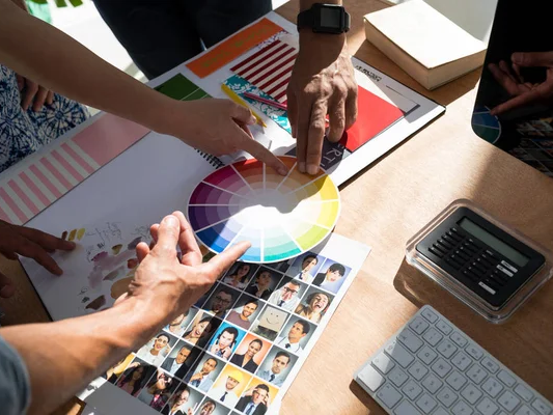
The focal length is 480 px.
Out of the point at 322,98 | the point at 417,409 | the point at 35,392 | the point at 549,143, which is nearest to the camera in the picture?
the point at 35,392

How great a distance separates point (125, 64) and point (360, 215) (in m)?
1.68

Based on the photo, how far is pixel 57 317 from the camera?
70 cm

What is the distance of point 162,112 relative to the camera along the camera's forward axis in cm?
78

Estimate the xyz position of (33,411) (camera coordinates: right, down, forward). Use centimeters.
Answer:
(-22, 19, 44)

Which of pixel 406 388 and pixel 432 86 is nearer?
pixel 406 388

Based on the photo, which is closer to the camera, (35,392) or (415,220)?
(35,392)

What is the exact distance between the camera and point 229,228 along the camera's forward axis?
29.6 inches

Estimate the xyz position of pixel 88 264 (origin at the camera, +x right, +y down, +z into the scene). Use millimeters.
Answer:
(-295, 89, 751)

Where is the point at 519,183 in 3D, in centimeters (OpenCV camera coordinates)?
(38, -4, 76)

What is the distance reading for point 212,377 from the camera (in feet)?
2.04

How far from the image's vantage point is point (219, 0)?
3.62 feet

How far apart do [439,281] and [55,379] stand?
0.49 meters

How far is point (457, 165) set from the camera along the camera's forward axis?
0.80 m

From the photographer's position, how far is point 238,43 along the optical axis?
1061mm

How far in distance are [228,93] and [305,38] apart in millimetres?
185

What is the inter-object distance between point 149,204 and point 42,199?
0.20 meters

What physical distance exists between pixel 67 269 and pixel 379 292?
48 centimetres

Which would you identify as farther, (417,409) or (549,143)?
(549,143)

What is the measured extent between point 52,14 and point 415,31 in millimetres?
1943

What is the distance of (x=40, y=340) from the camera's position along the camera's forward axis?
46 cm

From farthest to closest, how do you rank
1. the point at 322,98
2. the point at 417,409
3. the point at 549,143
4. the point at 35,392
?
the point at 322,98
the point at 549,143
the point at 417,409
the point at 35,392

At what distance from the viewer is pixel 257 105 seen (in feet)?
3.08
